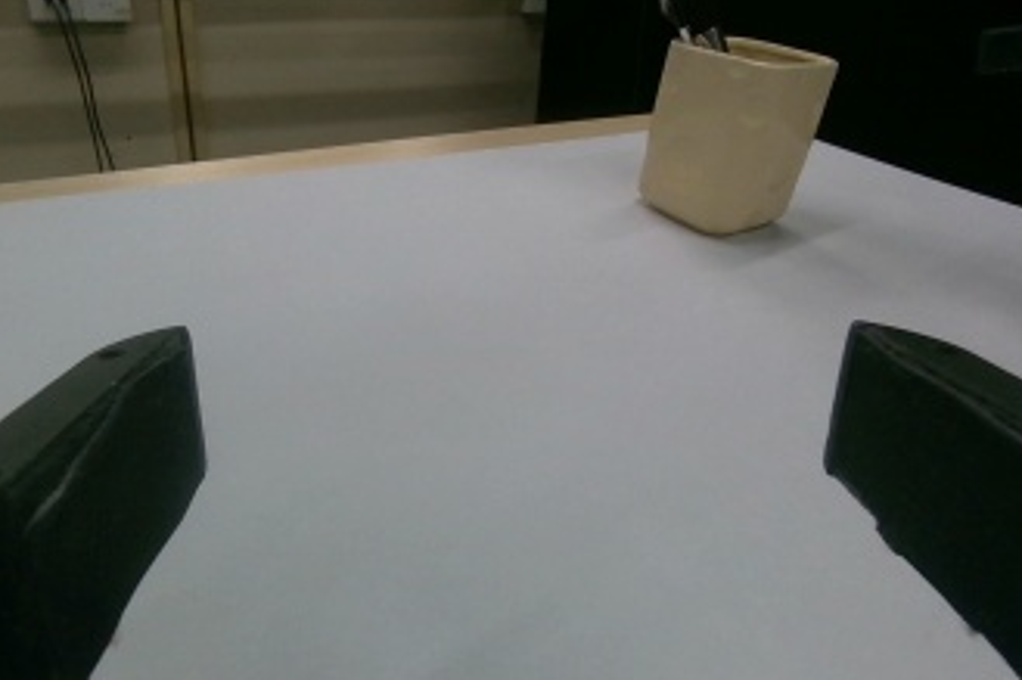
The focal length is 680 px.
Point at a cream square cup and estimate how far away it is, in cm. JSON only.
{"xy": [740, 97], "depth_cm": 38.7}
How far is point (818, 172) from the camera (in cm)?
57.1
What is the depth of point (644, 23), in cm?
135.8
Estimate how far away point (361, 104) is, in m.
1.680
